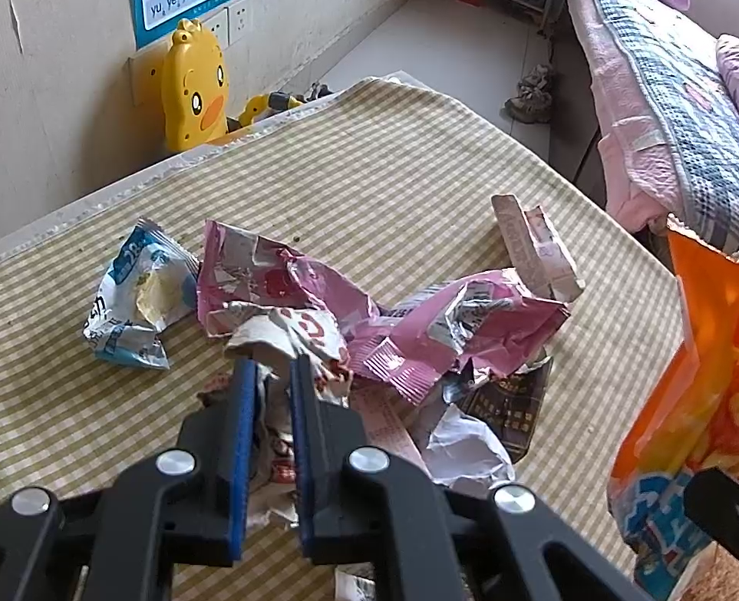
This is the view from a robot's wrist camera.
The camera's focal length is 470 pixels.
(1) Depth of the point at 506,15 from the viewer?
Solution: 2065 millimetres
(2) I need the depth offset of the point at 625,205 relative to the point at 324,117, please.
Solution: 100 millimetres
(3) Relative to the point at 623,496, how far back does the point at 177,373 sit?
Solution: 117 millimetres
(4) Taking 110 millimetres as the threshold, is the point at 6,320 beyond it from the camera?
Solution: yes
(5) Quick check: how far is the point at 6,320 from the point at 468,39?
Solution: 1981 millimetres
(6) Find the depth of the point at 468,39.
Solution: 1748 millimetres
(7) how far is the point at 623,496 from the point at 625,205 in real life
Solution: 494 millimetres
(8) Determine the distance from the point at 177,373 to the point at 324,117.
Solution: 294 millimetres
